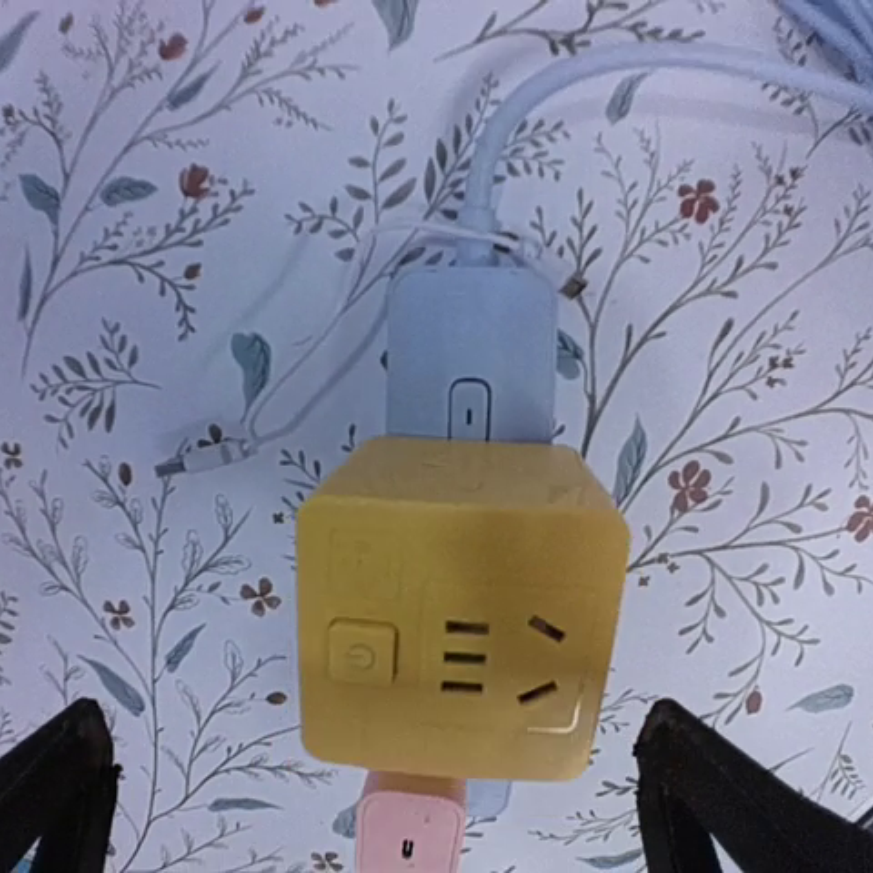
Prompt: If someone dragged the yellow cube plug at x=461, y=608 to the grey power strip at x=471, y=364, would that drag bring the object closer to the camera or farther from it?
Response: farther

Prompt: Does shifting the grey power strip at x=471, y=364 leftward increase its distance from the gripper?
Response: No

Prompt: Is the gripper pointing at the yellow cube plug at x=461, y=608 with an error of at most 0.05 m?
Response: Yes

